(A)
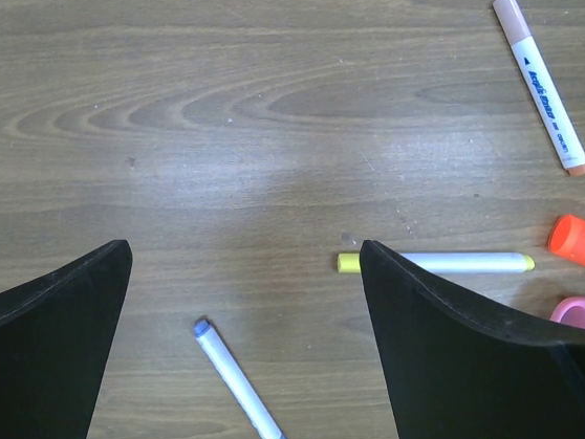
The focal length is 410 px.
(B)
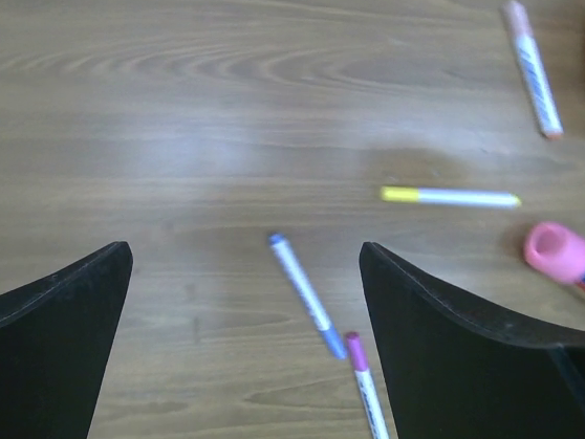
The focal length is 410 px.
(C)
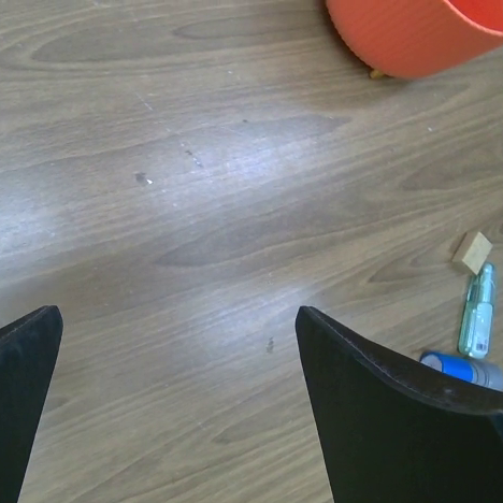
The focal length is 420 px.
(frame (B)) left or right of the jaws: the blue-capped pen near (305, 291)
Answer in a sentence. To reach the blue-capped pen near (305, 291), the hand has to go right.
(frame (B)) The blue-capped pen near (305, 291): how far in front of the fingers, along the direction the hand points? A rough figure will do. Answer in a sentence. For the fingertips to be even with the blue-capped pen near (305, 291), the arm must advance 8 centimetres.
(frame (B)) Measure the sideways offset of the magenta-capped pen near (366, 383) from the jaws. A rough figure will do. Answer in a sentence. The left/right gap between the gripper fingers and the magenta-capped pen near (366, 383) measures 10 centimetres to the right.
